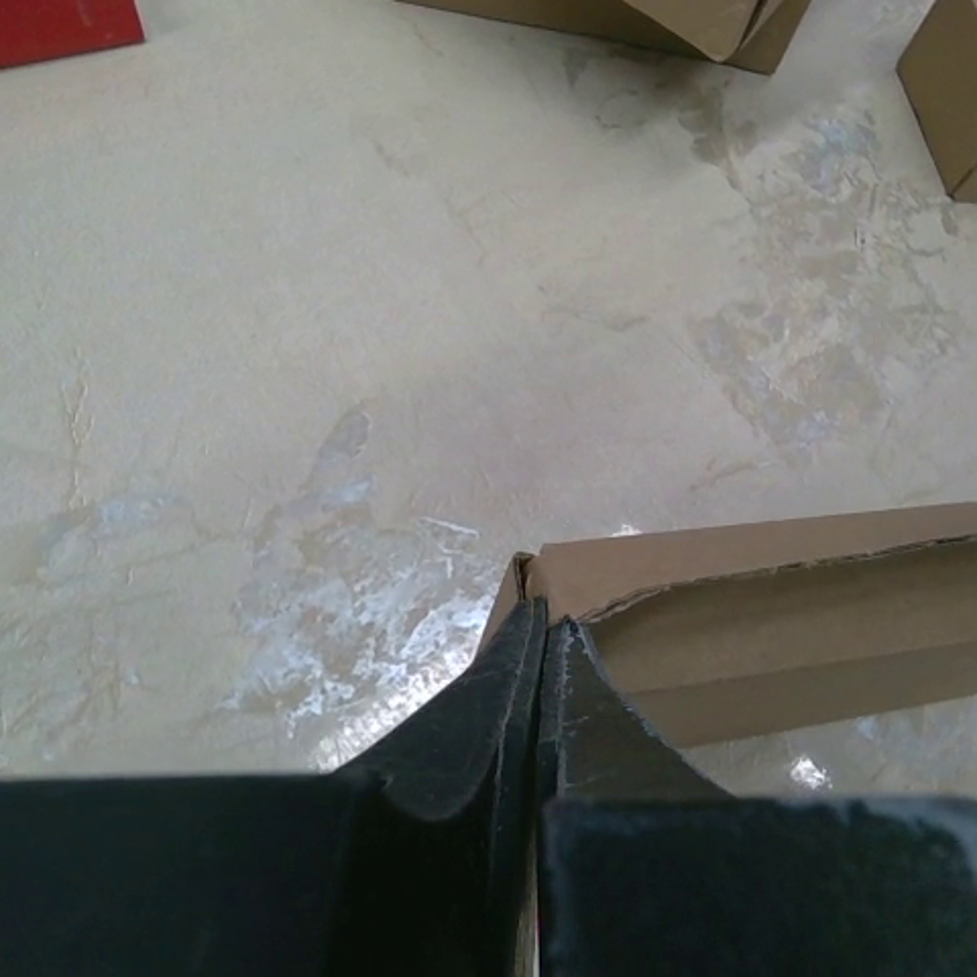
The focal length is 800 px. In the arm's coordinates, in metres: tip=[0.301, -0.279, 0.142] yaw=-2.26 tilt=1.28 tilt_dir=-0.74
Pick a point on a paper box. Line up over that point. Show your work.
Paper box: at (735, 31)
Spot straight below the gripper: (487, 730)
Offset right in the picture ≈ 0.079 m
Offset up in the picture ≈ 0.270 m
Picture right, in the arm's axes = (cos(yaw), sin(yaw)) = (cos(-2.26), sin(-2.26)) = (-0.636, -0.772)
Picture up, in the arm's axes = (-sin(yaw), cos(yaw)) = (0.772, -0.636)
Move = offset right × picture right + offset up × picture up = 0.079 × (-0.636, -0.772) + 0.270 × (0.772, -0.636) = (0.158, -0.233) m
Target = tip + move = (0.301, -0.279) + (0.158, -0.233) = (0.459, -0.512) m
Distance to move = √(0.158² + (-0.233)²) = 0.282 m
Lined up before the move (within 0.02 m)? 0.282 ≥ 0.02, so no
